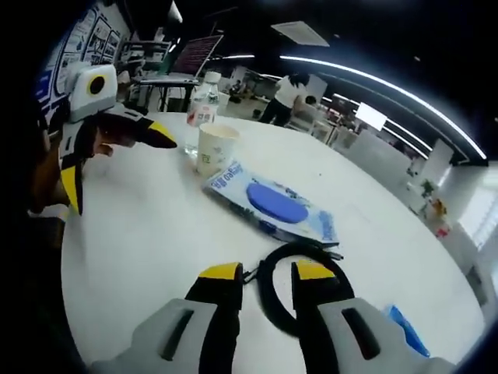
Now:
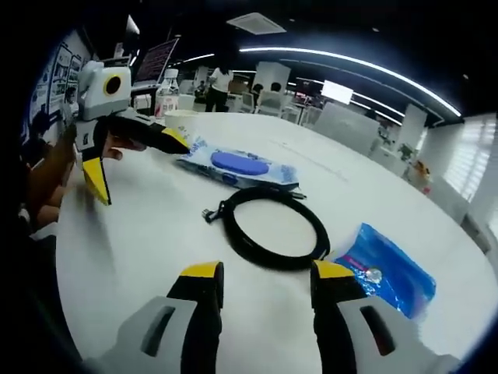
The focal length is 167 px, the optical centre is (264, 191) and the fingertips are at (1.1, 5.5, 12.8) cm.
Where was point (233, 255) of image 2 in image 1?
[268, 324]
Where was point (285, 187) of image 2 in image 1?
[324, 245]
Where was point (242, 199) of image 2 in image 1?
[280, 255]
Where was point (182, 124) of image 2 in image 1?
[219, 145]
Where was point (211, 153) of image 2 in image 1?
[247, 184]
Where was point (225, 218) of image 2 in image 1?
[262, 282]
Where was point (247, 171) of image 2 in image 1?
[287, 218]
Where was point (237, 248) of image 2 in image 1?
[273, 319]
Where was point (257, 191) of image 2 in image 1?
[296, 245]
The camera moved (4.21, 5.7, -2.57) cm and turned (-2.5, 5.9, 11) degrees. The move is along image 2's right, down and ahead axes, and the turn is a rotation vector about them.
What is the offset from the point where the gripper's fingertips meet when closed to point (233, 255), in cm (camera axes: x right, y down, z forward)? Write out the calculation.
Same point in image 1: (268, 324)
Lens distortion: too large to triangulate
Depth by eye ~ 15.1 cm
Right of the camera ~ -3.0 cm
Down from the camera ~ 6.3 cm
From the fingertips = (right, down, depth) - fingertips = (-3.0, 6.3, 15.1) - (1.1, 5.5, 12.8) = (-4.1, 0.8, 2.3) cm
Would the fingertips close on that exact spot? no
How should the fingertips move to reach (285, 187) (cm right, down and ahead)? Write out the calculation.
Same point in image 1: (324, 245)
Lens distortion: too large to triangulate
Depth by eye ~ 25.2 cm
Right of the camera = (x - centre x) * depth / focal length = (285 - 264) * 25.2 / 167 = 3.2 cm
Down from the camera = (y - centre y) * depth / focal length = (187 - 191) * 25.2 / 167 = -0.6 cm
From the fingertips = (right, down, depth) - fingertips = (3.2, -0.6, 25.2) - (1.1, 5.5, 12.8) = (2.1, -6.1, 12.4) cm
Would the fingertips close on that exact spot? no
